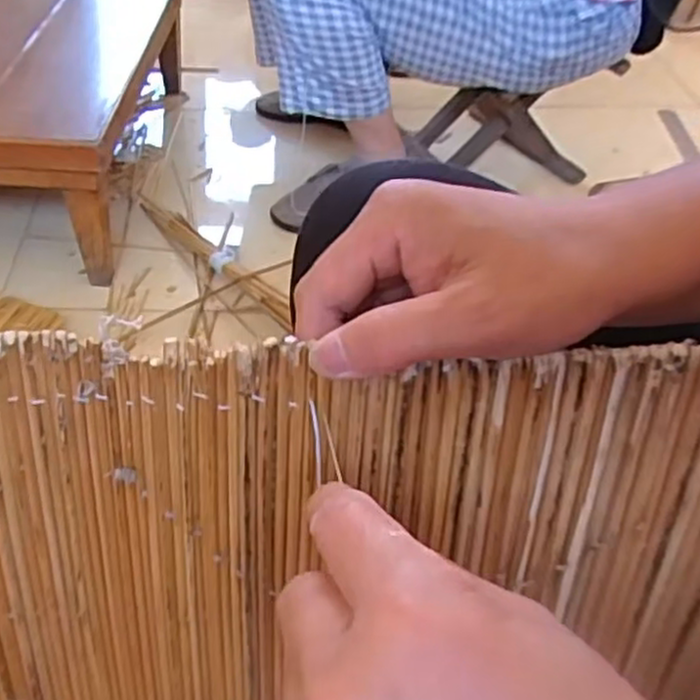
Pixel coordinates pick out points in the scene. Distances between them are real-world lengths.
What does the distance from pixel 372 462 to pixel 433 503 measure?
0.108 ft

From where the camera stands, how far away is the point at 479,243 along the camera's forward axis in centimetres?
24.9

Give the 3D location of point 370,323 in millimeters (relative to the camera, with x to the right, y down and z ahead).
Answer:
(3, -9, 243)

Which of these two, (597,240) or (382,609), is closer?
(382,609)

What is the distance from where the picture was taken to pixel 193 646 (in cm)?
32.1

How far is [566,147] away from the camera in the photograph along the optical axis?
153.9cm

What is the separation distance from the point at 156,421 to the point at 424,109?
1.26m

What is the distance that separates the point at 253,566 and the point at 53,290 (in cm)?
76.0

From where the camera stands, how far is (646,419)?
11.39 inches

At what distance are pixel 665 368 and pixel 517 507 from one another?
0.236ft

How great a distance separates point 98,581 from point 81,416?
8.5cm

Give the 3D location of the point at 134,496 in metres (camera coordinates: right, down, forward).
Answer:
(-0.084, 0.056, 0.271)

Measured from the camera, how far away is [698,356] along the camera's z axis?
0.28 m

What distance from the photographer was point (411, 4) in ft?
3.17

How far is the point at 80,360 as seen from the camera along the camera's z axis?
0.778 ft

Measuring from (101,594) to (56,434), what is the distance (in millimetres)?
86

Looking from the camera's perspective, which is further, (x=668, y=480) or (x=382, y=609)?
(x=668, y=480)

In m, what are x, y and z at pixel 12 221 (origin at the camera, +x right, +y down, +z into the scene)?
(-0.551, -0.211, 1.090)

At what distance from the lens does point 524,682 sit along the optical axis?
16.2cm

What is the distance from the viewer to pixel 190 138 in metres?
1.29

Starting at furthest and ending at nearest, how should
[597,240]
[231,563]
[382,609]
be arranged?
[231,563] → [597,240] → [382,609]

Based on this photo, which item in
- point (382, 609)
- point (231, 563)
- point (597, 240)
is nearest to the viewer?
point (382, 609)
